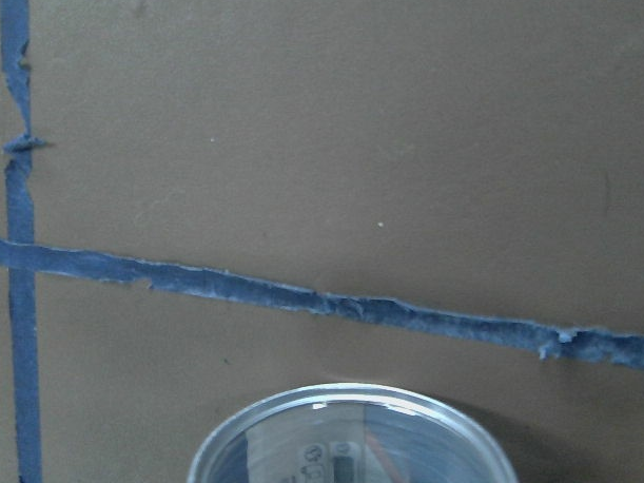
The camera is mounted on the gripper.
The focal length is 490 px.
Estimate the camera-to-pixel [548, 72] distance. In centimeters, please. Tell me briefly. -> Measured from the camera, pixel [548, 72] is 12.7 cm away.
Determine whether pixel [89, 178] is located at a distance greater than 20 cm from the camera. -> no
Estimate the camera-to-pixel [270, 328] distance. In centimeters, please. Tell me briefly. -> Pixel [270, 328] sits 15.4 cm from the camera.
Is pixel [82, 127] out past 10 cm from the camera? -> yes
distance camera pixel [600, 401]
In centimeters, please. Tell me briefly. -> The camera sees pixel [600, 401] at a depth of 14.1 cm.
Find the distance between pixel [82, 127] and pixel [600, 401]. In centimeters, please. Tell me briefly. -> As the crow flies, pixel [82, 127] to pixel [600, 401] is 17.5 cm.
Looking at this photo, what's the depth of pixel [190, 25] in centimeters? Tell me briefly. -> The camera sees pixel [190, 25] at a depth of 14.0 cm.
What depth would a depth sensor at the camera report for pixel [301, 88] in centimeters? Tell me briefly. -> Pixel [301, 88] has a depth from the camera of 13.8 cm.
